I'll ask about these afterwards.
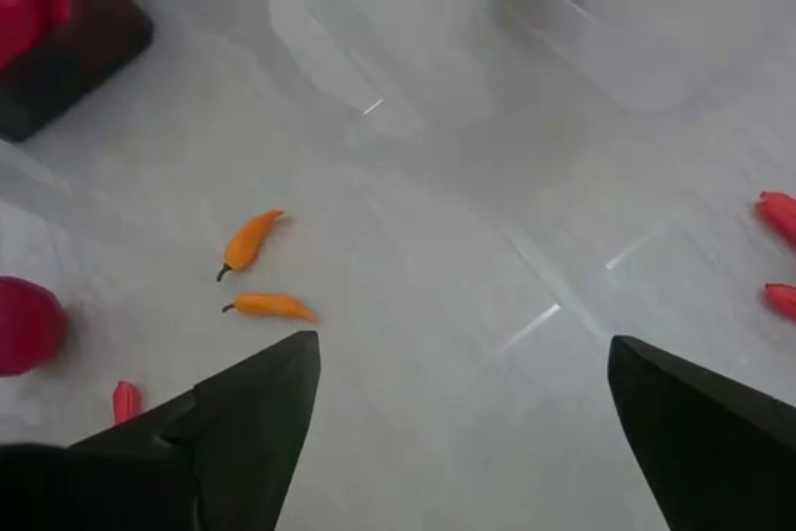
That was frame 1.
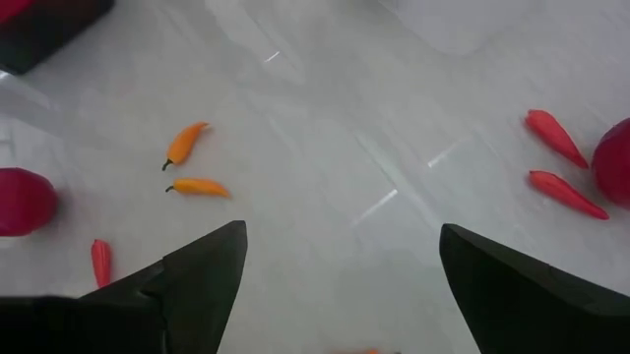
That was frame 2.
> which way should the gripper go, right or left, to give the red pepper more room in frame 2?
left
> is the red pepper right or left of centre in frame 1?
right
